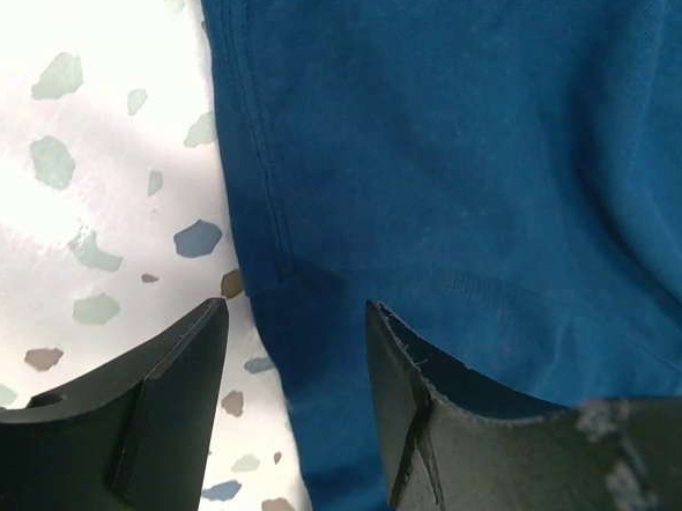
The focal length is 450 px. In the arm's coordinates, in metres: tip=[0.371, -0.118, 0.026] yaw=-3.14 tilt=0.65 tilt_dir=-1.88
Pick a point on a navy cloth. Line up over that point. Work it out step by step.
Navy cloth: at (449, 130)
Spot straight below the gripper: (286, 296)
Gap right in the image ≈ 0.058 m
Gap up in the image ≈ 0.059 m
Image right, in the arm's axes = (cos(yaw), sin(yaw)) = (cos(-3.14), sin(-3.14)) = (-1.000, -0.002)
Image up, in the arm's axes = (-sin(yaw), cos(yaw)) = (0.002, -1.000)
Move = gap right × image right + gap up × image up = 0.058 × (-1.000, -0.002) + 0.059 × (0.002, -1.000) = (-0.058, -0.059) m
Goal = tip + move = (0.371, -0.118) + (-0.058, -0.059) = (0.313, -0.177) m
Distance to move = √((-0.058)² + (-0.059)²) = 0.083 m
Lined up to begin with (within 0.02 m)? 0.083 ≥ 0.02, so no
